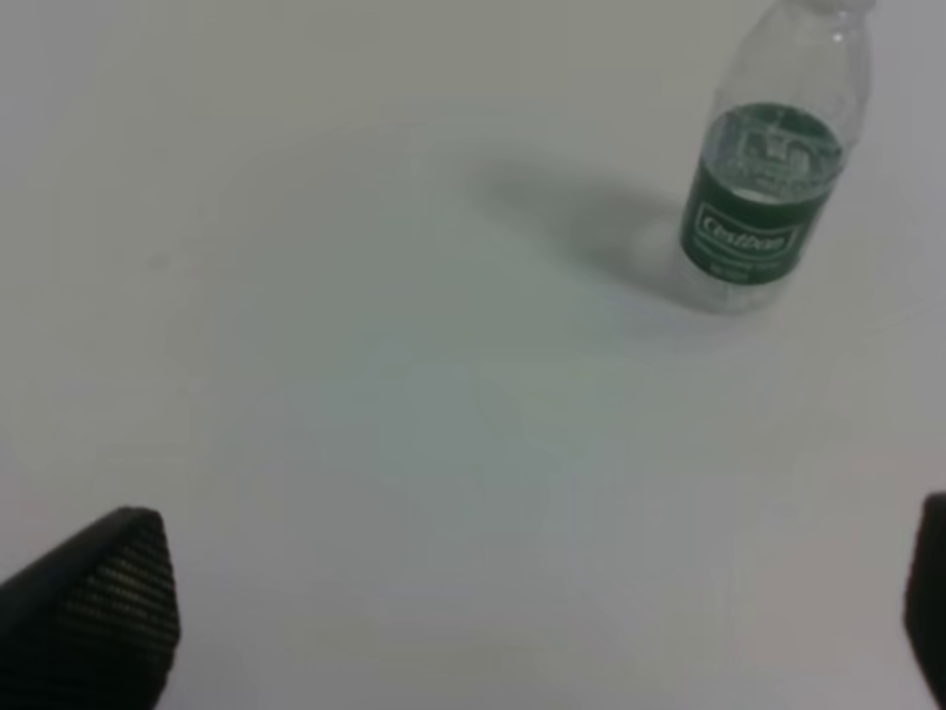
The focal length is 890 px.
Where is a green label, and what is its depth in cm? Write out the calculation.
Pixel: (750, 207)
Edges: (698, 170), (818, 218)
Size in the image = √((818 - 698)² + (218 - 170)²) = 129 px
Physical size ≈ 5.3 cm
Distance = focal length × physical size / size in the image = 890 × 5.3 / 129 = 36.6 cm
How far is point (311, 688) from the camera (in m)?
0.318
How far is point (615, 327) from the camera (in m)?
0.421
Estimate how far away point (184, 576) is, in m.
0.342
